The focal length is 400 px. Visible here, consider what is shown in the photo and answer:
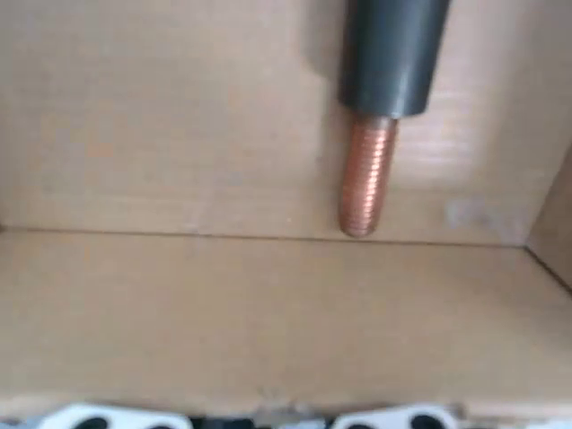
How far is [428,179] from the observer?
0.095 meters

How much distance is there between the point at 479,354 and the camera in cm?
7.5

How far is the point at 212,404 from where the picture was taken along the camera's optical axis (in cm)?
6.5

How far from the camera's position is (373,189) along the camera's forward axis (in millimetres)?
91

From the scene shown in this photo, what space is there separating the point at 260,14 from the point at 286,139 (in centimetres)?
2.5

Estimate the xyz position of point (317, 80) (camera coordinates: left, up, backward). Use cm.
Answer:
(-0.6, 2.8, -8.3)

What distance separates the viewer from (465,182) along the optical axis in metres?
0.096

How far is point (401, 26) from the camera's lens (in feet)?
0.232

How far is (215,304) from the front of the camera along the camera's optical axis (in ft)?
0.269

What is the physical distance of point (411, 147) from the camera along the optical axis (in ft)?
0.300

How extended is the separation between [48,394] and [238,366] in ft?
0.098

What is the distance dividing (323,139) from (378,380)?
0.164 ft

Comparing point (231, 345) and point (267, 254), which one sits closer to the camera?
point (231, 345)

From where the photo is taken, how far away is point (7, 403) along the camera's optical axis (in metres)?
0.063

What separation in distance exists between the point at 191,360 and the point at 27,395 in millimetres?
25

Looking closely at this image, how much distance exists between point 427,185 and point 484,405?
0.049 meters

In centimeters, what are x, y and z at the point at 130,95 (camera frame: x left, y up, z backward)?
(3.2, 2.5, -8.5)

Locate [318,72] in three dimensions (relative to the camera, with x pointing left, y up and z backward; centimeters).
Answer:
(-0.7, 2.9, -8.3)

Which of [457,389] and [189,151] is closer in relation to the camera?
[457,389]

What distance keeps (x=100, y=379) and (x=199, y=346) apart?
1.6 cm
